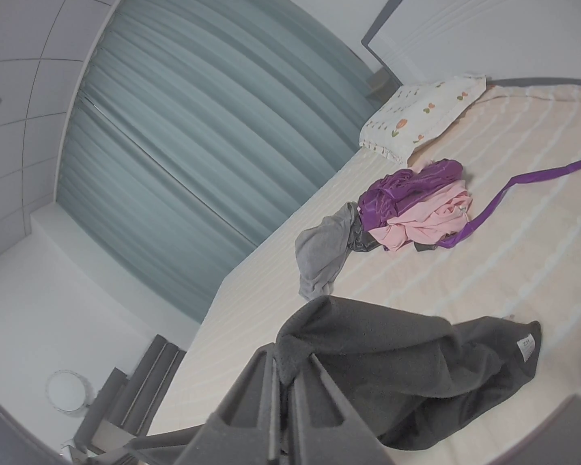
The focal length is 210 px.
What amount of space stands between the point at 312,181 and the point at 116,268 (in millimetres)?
2679

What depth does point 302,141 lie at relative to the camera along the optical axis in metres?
1.53

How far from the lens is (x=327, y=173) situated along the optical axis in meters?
1.63

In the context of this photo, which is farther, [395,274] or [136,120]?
[136,120]

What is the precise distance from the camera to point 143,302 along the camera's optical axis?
2.27 meters

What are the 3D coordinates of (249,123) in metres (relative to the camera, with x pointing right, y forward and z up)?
(-0.307, 1.485, 0.831)

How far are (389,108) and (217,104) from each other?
1.22m

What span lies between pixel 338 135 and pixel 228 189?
1.00m

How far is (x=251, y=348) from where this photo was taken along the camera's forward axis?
24.73 inches

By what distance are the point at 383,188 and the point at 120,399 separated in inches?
109.87

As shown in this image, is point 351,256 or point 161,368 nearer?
point 351,256

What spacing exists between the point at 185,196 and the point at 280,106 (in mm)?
1135

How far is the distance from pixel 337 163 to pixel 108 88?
87.43 inches

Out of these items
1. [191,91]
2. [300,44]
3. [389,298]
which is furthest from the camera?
[191,91]

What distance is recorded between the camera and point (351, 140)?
1.50 metres

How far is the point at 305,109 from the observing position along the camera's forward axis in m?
1.42

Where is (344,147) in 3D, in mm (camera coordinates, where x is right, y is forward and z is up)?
(415, 1528, 651)

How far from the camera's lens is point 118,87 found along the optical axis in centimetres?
131.2

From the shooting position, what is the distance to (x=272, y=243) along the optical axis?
1.35m

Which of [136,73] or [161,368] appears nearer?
[136,73]

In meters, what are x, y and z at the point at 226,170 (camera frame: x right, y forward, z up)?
(-0.531, 1.663, 0.520)

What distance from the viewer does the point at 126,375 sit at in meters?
1.61

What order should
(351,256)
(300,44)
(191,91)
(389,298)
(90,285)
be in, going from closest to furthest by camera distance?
1. (389,298)
2. (351,256)
3. (300,44)
4. (191,91)
5. (90,285)
